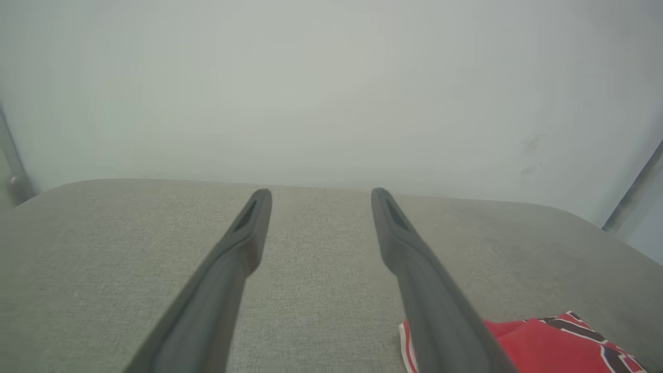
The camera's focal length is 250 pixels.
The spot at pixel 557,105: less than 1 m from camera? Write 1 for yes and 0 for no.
1
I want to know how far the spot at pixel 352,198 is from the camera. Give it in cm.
46.9 cm
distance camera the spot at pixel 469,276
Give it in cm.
31.2 cm
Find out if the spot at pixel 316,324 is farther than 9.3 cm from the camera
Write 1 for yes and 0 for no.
1
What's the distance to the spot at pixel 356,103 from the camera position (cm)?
62.4 cm
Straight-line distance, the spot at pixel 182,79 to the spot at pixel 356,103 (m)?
0.399 m
